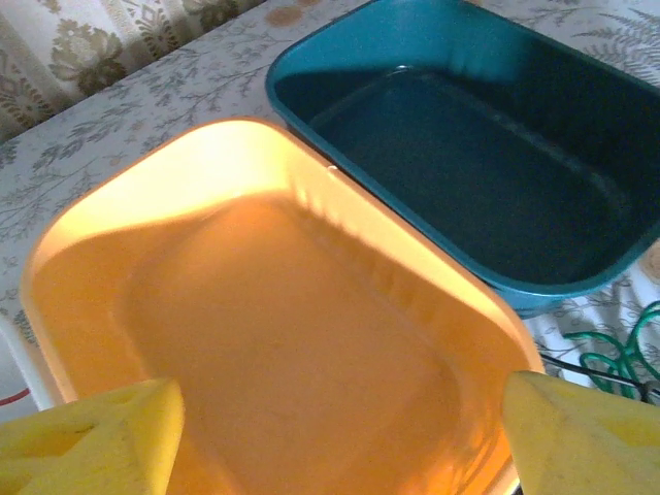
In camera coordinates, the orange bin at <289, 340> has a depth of 24 cm.
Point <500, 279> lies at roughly 17 cm from the camera.
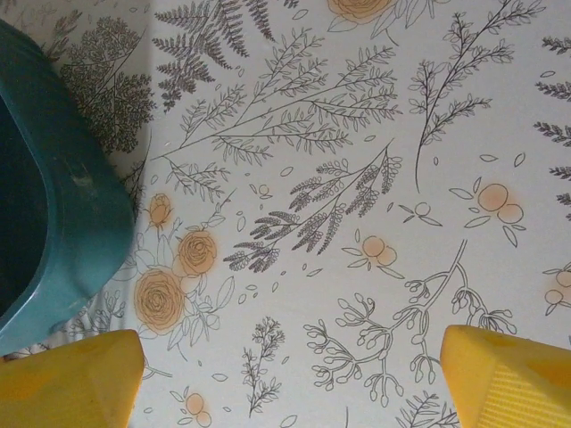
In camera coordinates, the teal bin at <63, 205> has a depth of 17 cm.
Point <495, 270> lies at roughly 15 cm from the camera.
